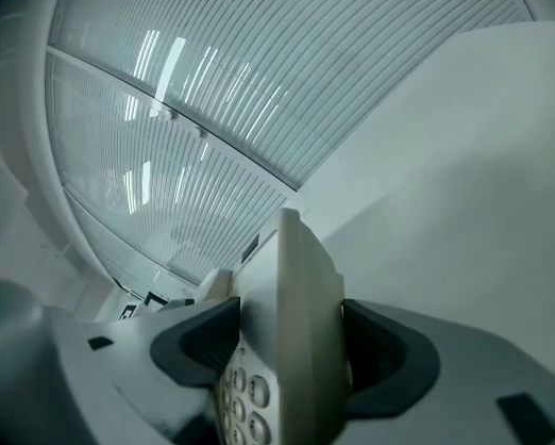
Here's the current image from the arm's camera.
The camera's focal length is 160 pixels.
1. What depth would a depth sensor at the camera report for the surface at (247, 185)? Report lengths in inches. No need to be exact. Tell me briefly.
Looks like 20 inches.
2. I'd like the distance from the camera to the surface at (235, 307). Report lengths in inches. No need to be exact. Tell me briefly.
Estimated at 3 inches.
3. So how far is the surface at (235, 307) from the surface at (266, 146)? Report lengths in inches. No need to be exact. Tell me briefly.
Close to 16 inches.
